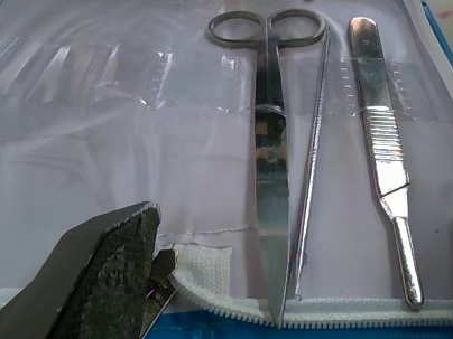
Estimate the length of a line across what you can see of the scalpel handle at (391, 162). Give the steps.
True size: about 1.0 cm
Opposite edges: (370, 167), (404, 160)
Size in the image = sqrt((404 - 370)^2 + (167 - 160)^2) = 35 px
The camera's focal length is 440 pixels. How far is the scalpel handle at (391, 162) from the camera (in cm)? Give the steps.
Distance = focal length * true size / size in the image = 440 * 1.0 / 35 = 12.6 cm
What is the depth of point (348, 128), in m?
0.135
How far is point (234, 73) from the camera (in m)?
0.157
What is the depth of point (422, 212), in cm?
11.2
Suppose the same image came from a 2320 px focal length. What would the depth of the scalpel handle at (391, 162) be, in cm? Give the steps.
Distance = focal length * true size / size in the image = 2320 * 1.0 / 35 = 66.3 cm
